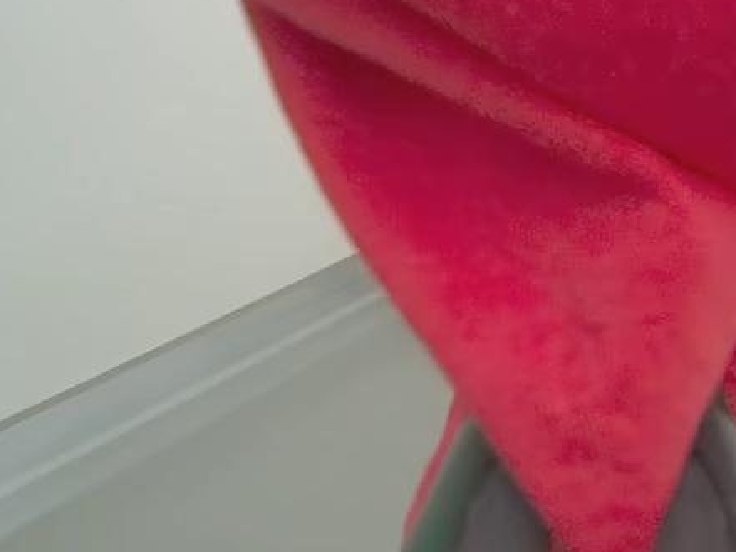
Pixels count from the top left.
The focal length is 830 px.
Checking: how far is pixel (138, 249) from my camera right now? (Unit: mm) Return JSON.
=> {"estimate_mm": 855}
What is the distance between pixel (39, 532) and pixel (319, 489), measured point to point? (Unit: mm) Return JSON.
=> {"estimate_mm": 268}
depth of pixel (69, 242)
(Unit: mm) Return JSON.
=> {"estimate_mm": 828}
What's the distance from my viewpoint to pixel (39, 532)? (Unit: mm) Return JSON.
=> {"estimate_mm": 925}
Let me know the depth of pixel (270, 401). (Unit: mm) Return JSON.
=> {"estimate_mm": 1008}
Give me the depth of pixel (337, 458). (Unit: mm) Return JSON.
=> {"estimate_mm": 912}
